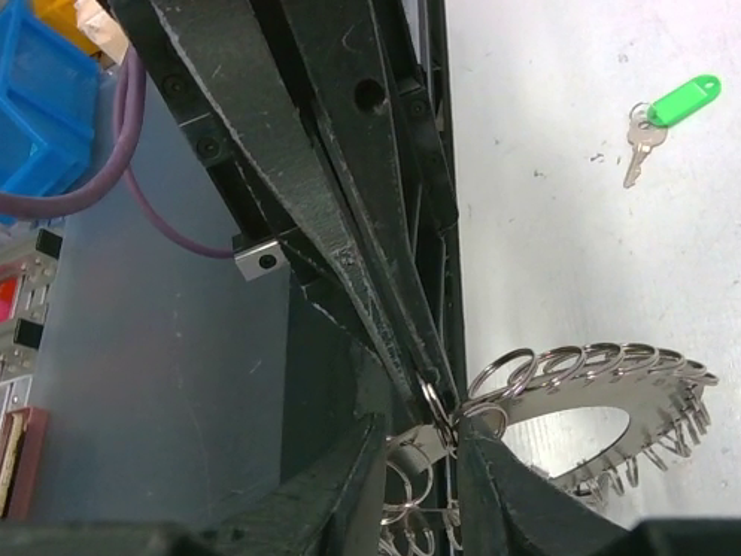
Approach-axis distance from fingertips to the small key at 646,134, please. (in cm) 28.6
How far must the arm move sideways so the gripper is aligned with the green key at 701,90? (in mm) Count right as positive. 180
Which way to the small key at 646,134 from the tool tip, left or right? right
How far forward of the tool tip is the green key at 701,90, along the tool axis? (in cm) 29.8
